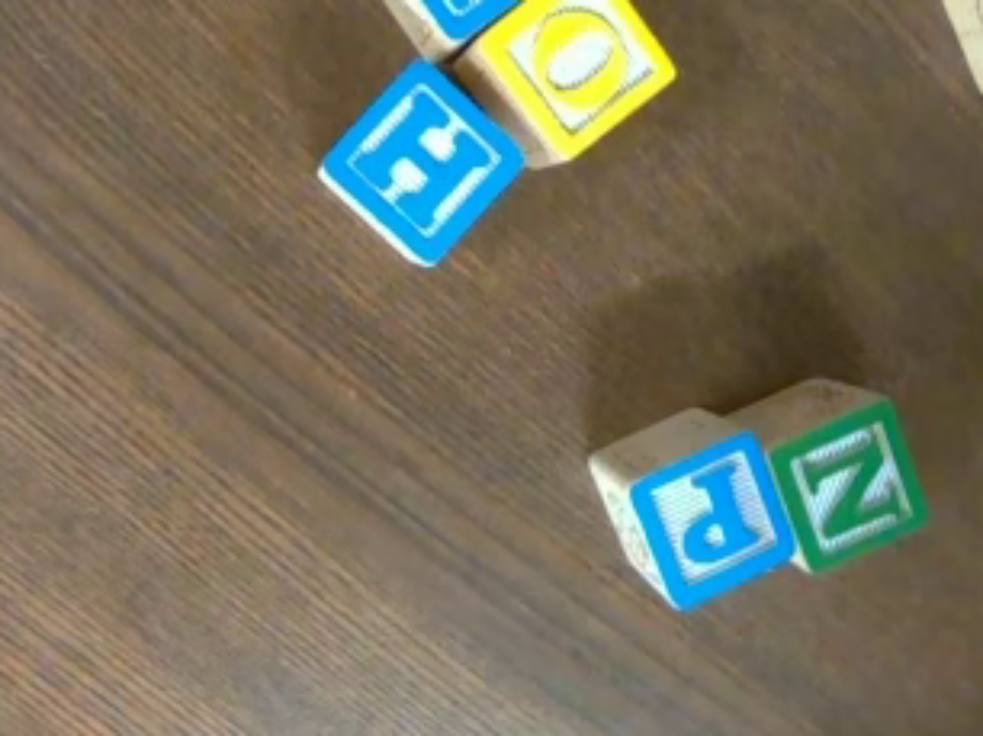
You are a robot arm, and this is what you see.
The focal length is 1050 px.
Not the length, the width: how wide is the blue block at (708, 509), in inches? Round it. Approximately 1 inch.
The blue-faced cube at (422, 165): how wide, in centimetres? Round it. Approximately 3 centimetres.
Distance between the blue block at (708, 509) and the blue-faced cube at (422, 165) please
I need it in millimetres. Approximately 92 millimetres.
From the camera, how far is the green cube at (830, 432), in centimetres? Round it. Approximately 22 centimetres.
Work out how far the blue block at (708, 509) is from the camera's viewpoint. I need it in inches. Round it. Approximately 9 inches.
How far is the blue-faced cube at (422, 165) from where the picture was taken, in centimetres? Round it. Approximately 20 centimetres.
